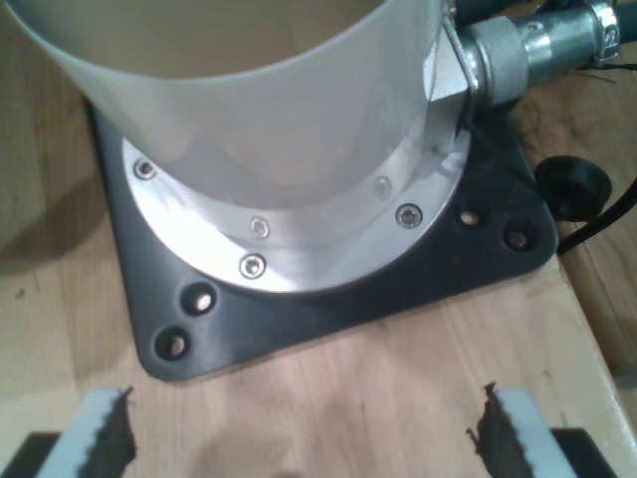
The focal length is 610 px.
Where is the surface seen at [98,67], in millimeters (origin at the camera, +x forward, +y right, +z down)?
(106, -38, -30)

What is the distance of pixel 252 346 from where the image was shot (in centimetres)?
20.4

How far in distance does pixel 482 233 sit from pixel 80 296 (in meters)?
0.144

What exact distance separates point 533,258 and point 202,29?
0.470ft

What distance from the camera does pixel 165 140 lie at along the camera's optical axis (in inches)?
5.05

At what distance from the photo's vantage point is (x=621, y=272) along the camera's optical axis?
0.911 m

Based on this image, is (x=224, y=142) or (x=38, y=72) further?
(x=38, y=72)

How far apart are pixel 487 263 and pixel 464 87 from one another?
2.39 inches

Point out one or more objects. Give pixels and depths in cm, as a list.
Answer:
- black plate (328, 310): 20.5 cm
- wooden tabletop (328, 389): 20.2 cm

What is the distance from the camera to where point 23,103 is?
0.246 metres

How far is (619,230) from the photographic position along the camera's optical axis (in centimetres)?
92.8

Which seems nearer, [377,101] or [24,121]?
[377,101]

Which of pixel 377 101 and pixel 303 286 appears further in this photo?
pixel 303 286

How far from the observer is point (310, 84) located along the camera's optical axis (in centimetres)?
11.1

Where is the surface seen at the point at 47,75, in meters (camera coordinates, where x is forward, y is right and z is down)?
(0.249, -0.111, -0.068)

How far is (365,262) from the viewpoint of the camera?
0.196 meters

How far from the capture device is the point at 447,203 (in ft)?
0.656

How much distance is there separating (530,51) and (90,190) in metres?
0.162
